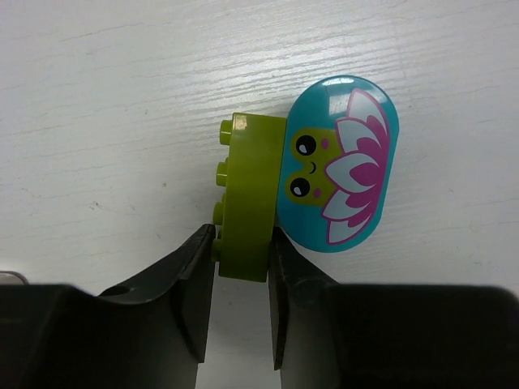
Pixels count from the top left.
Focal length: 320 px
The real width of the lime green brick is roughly 1.9 cm.
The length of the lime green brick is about 6.4 cm.
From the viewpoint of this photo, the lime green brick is 11.8 cm away.
